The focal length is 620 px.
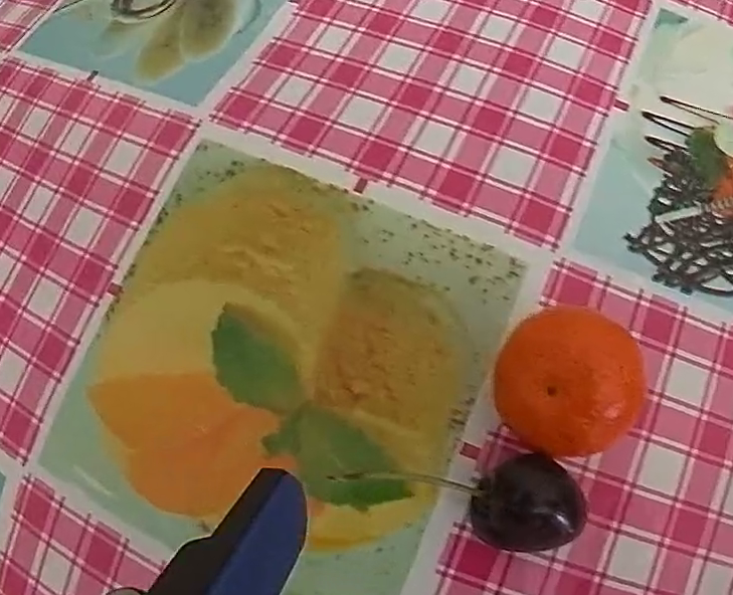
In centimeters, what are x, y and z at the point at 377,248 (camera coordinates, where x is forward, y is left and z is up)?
(17.9, -0.3, 1.4)

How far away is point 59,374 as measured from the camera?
0.176 metres

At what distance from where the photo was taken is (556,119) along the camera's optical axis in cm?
18.9

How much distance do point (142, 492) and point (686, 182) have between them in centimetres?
19.2

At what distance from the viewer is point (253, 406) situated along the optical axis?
0.549 ft

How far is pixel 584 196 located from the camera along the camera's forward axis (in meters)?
0.179

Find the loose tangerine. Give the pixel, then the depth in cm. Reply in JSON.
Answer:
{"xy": [567, 380], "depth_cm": 13.2}

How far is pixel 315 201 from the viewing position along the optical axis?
0.186 metres

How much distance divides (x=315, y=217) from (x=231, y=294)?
34 millimetres

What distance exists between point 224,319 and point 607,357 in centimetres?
10.6

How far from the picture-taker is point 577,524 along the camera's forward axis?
0.433 feet

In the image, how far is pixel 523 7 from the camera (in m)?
0.208

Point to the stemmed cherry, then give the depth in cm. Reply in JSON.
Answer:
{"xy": [527, 505], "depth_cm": 13.1}

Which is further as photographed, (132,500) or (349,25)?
(349,25)

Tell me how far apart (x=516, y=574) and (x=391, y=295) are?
0.083 m

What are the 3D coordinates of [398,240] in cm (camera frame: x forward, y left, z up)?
(17.9, -0.9, 1.6)

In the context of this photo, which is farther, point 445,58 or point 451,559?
point 445,58

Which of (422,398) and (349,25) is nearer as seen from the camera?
(422,398)

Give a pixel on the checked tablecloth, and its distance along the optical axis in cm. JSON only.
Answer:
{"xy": [440, 38], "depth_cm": 20.6}

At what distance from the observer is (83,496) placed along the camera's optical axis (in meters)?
0.163
